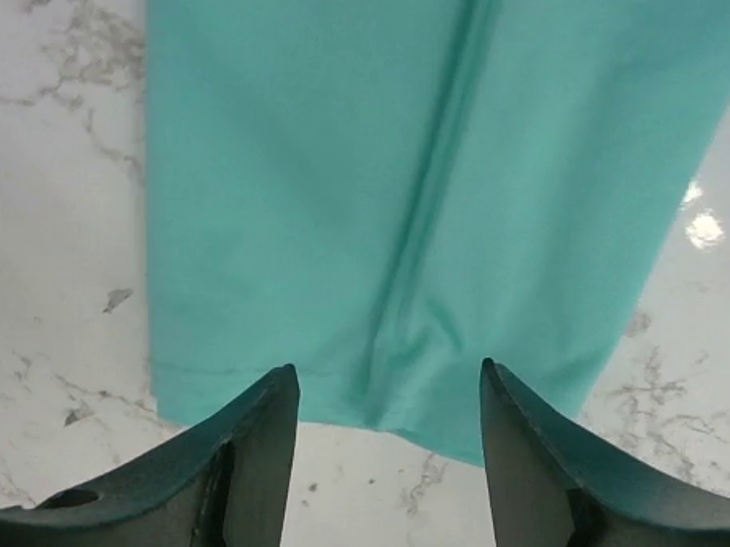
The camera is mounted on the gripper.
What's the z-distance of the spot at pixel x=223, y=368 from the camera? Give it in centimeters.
26.6cm or so.
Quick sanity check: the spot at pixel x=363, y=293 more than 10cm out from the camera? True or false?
true
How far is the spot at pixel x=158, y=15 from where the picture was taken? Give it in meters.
Approximately 0.214m.
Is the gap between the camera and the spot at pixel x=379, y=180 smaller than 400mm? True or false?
true
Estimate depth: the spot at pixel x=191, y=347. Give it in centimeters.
26.3cm from the camera.
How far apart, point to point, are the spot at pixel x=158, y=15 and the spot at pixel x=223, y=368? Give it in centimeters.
That's roughly 13.7cm.
